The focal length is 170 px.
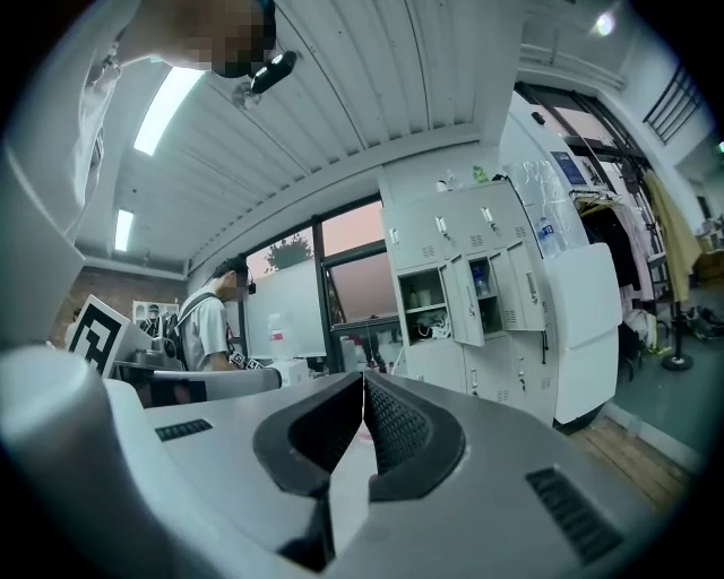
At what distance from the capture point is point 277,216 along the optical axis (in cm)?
201.7

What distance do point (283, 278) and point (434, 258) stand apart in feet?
6.580

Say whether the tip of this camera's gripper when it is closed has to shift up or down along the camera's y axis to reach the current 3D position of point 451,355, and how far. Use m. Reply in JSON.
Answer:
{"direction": "down", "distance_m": 0.321}

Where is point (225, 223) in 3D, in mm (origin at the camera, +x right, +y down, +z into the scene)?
(-2158, -998, 2163)

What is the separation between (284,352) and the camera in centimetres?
138.6

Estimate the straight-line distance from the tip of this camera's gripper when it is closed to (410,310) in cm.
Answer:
93.6

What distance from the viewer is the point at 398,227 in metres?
1.027

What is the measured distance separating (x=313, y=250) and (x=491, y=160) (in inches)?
86.97

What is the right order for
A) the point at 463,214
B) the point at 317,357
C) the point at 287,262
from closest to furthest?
the point at 463,214, the point at 317,357, the point at 287,262

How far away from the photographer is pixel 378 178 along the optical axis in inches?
63.23

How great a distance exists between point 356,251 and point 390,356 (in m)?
1.210

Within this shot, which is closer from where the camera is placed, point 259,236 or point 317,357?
point 317,357

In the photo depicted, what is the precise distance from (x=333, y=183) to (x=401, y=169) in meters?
0.766

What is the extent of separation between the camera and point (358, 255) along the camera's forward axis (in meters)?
1.855

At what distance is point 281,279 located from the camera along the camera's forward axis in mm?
2253

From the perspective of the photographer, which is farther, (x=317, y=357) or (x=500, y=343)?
(x=317, y=357)

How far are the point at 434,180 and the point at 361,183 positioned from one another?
789 mm

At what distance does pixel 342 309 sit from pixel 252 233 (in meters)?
1.776

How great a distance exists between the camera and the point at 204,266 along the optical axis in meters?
2.676

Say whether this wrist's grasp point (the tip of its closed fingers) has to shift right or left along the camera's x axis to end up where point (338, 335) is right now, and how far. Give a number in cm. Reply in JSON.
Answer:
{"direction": "left", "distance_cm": 26.5}

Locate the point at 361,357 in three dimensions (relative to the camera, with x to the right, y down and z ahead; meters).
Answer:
(-0.023, 0.815, 1.874)

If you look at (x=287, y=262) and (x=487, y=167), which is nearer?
(x=487, y=167)

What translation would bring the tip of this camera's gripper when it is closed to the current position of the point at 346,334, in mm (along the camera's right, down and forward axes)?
(-174, 458, 1697)

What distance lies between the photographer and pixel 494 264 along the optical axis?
797 mm

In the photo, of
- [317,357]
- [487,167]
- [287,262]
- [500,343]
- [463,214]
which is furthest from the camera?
[287,262]

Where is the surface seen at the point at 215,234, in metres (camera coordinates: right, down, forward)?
(-2.538, -0.898, 2.328)

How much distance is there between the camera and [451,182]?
38.48 inches
